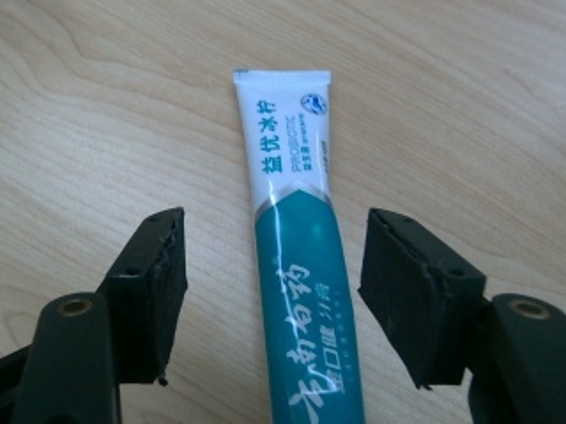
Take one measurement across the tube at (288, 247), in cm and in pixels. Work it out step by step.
True size ≈ 3.3 cm
Edges: (256, 251), (341, 242)
Size in the image = √((341 - 256)² + (251 - 242)²) = 85 px
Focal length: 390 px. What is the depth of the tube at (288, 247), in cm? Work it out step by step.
Distance = focal length × true size / size in the image = 390 × 3.3 / 85 = 15.1 cm
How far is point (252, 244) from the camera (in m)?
0.165
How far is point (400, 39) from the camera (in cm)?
20.3
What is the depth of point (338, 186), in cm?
17.5
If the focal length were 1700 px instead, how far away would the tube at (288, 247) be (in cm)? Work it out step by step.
Distance = focal length × true size / size in the image = 1700 × 3.3 / 85 = 66.0 cm
